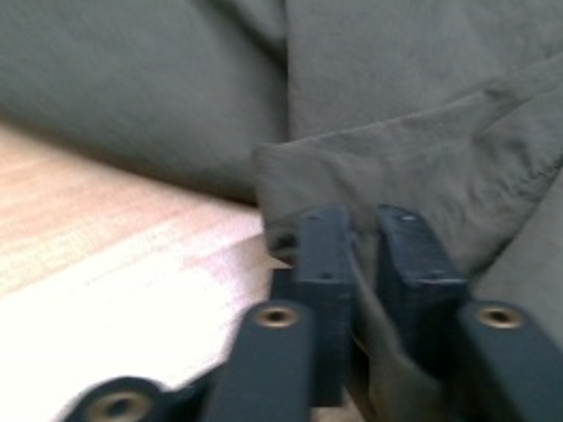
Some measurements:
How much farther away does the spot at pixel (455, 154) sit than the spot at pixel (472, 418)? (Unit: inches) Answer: 2.8 inches
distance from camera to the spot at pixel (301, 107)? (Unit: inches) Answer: 5.1 inches
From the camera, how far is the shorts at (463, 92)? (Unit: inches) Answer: 6.1 inches
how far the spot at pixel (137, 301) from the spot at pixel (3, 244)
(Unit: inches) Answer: 1.6 inches
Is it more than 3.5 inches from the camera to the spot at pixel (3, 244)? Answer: yep
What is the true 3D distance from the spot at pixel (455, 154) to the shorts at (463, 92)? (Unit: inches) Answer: 1.2 inches
